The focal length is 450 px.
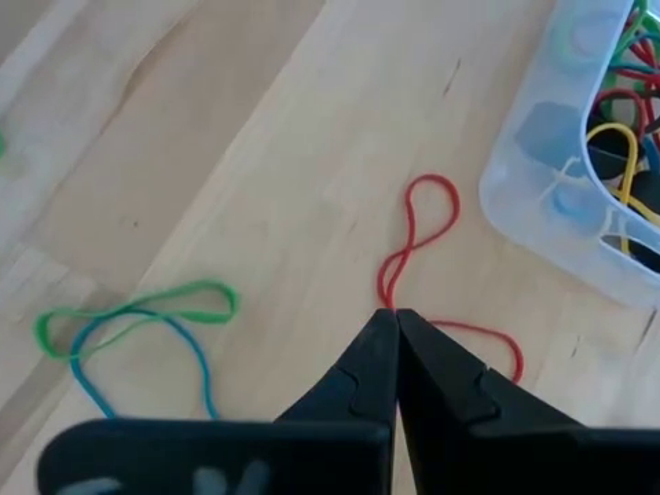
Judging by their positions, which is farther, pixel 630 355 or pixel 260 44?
pixel 630 355

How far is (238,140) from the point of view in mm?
205

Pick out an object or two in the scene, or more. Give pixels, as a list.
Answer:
- red band (425, 241)

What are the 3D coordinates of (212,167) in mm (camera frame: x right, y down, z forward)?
(-53, -36, 201)

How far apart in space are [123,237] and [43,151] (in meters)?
0.048

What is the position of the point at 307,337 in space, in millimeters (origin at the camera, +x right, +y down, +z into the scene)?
(-10, 40, 200)

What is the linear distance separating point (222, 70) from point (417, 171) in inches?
4.12

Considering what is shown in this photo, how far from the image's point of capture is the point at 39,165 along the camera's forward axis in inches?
7.28

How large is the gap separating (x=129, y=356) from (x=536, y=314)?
7.67 inches

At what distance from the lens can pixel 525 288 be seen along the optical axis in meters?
0.228

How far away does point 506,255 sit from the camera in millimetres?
228

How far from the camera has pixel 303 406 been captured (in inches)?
2.43

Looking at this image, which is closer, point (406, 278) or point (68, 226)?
point (68, 226)

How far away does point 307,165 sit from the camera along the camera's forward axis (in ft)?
0.691

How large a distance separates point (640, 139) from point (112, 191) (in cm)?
27.0

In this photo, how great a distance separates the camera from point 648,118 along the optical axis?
0.800ft

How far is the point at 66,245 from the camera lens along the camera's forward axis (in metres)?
0.183

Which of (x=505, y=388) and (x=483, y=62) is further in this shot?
(x=483, y=62)
